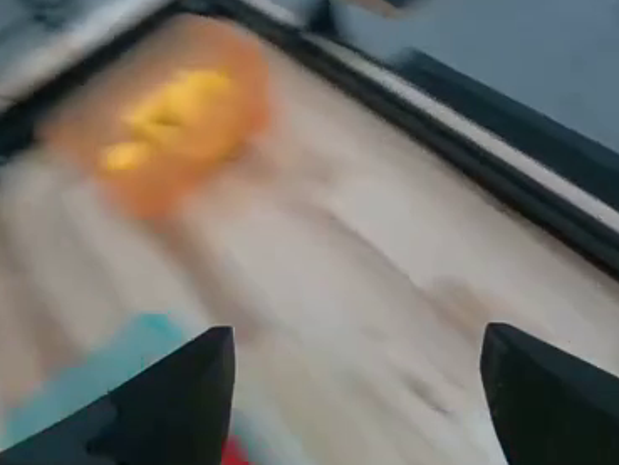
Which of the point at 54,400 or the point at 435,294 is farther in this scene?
the point at 435,294

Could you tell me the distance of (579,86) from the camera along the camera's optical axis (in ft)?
5.258

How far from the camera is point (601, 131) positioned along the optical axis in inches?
58.44

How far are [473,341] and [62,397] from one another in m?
0.270

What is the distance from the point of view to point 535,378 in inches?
3.26

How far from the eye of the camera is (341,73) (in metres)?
0.531

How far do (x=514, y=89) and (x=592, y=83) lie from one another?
219 millimetres

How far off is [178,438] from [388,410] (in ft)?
0.964

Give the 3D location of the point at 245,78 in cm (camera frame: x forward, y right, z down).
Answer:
(47.6, -5.5, -13.4)

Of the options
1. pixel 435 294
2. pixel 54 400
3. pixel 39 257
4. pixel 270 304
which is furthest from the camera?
pixel 39 257

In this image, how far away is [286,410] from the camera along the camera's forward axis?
1.187 feet

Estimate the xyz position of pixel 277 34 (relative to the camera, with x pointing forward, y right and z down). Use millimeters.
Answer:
(589, -34, -212)

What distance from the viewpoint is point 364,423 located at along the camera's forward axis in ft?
1.129

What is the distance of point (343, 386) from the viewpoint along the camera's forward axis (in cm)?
36.2

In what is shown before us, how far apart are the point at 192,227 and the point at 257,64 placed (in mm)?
153

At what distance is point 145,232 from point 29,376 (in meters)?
0.151

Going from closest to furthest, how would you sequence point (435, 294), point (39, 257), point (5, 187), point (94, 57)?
point (435, 294) → point (39, 257) → point (5, 187) → point (94, 57)

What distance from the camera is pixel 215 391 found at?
0.089 m

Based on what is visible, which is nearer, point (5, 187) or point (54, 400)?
point (54, 400)

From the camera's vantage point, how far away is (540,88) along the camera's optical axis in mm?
1635

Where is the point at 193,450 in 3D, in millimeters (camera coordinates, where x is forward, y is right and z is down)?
(80, -17, 33)

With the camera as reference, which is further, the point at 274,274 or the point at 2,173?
the point at 2,173

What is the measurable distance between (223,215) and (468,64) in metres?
1.520
